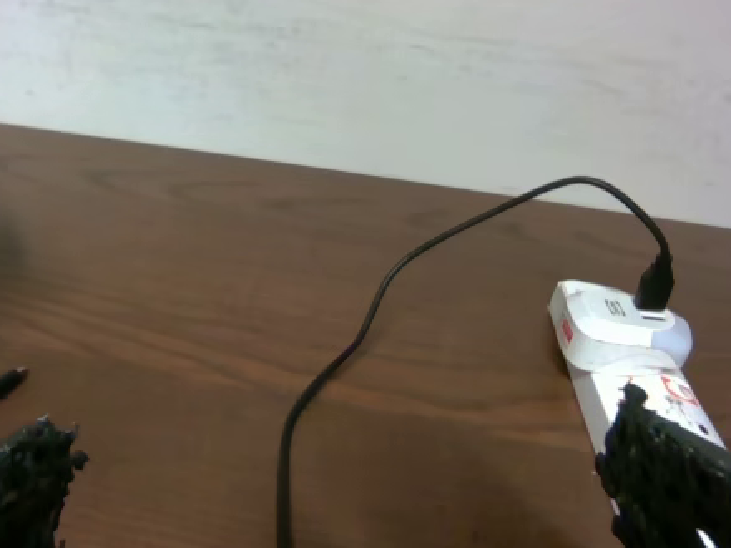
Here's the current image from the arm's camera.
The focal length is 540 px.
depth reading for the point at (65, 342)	33.3 cm
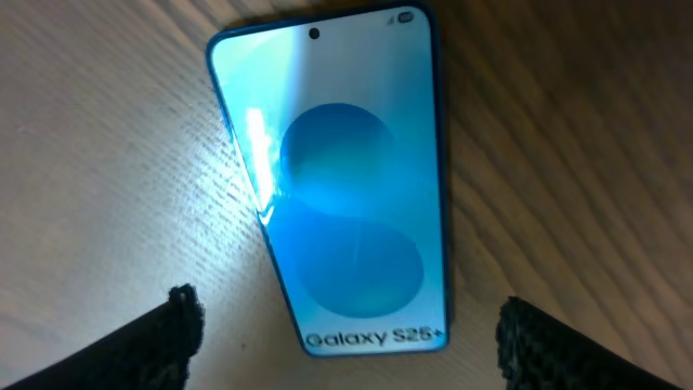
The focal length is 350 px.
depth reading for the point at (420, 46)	11.0 cm
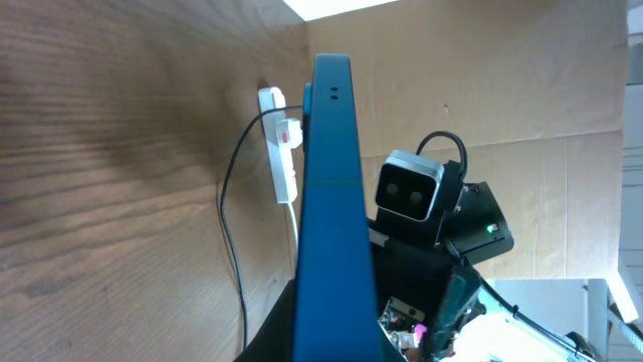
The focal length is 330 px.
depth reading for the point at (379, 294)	26.1 cm
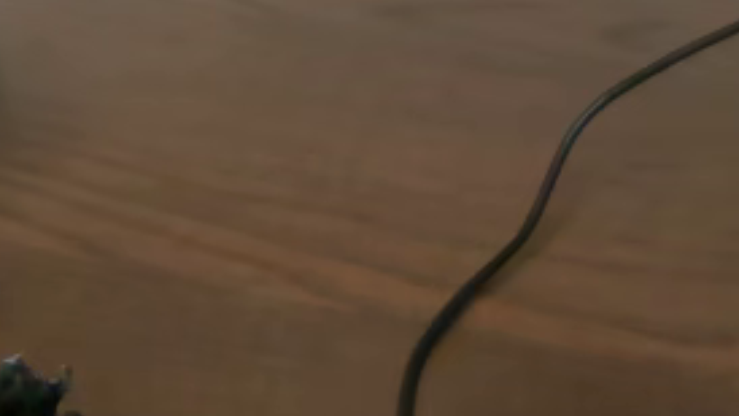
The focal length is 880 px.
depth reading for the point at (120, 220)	37.5 cm
